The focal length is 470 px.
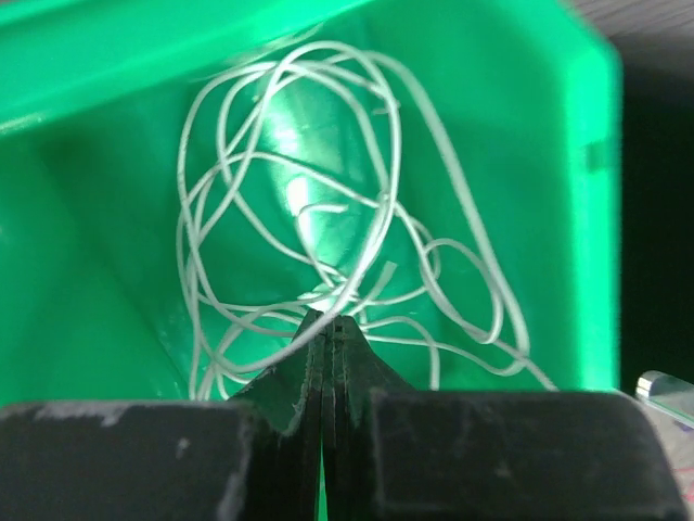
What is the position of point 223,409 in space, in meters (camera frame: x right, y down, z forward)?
(-0.009, 0.011, 0.033)

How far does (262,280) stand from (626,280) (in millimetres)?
119

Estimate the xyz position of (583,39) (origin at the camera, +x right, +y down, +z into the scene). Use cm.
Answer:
(4.0, -3.7, 7.9)

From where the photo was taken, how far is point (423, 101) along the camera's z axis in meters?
0.119

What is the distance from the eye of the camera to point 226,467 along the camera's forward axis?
0.031 metres

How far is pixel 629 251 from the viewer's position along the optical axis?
15.2 centimetres

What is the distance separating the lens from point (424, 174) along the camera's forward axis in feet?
0.463

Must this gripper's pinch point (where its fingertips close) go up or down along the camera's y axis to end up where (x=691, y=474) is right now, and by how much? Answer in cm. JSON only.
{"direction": "down", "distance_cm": 12.9}

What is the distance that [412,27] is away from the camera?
0.112 m

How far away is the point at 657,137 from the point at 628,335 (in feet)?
0.204

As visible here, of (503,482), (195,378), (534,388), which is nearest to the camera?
(503,482)

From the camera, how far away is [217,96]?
0.129 metres

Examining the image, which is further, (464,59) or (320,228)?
(320,228)

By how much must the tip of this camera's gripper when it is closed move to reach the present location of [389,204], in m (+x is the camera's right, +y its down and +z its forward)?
(0.019, -0.036, 0.000)

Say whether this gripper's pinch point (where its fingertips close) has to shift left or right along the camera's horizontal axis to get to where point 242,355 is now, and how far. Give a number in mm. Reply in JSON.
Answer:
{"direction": "left", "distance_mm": 31}

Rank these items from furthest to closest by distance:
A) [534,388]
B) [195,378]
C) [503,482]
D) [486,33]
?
1. [195,378]
2. [534,388]
3. [486,33]
4. [503,482]

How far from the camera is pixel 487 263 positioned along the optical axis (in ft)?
0.395

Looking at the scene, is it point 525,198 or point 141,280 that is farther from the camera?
point 141,280

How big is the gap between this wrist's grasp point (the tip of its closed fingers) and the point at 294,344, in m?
0.040

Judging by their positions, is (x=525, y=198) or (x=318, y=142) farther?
(x=318, y=142)

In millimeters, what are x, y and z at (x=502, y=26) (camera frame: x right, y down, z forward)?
(27, -41, 83)

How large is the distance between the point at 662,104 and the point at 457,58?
0.079 meters

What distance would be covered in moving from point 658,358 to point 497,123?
0.320 feet

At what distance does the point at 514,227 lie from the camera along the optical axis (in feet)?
0.345

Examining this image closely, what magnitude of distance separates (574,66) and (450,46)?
1.22 inches

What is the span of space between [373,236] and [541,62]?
0.082m

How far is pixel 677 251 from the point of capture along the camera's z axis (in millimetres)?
137
